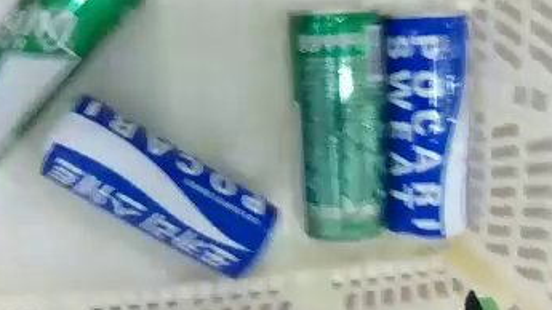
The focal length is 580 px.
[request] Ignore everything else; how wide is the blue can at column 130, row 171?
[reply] approximately 49 mm
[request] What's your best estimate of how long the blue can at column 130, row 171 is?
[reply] approximately 127 mm
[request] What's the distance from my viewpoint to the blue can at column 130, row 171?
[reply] approximately 297 mm
